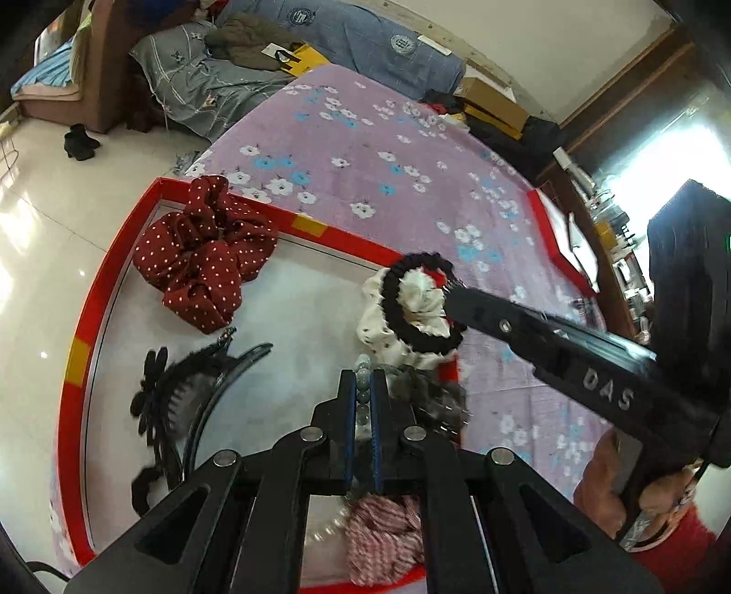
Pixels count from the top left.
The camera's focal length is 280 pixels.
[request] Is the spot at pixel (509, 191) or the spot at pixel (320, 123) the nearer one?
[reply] the spot at pixel (320, 123)
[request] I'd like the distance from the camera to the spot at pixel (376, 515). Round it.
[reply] roughly 14 centimeters
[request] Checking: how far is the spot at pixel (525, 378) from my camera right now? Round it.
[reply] roughly 31 centimeters
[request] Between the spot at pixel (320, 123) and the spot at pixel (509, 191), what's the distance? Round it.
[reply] roughly 46 centimeters
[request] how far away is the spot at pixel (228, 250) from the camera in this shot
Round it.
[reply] roughly 15 centimeters
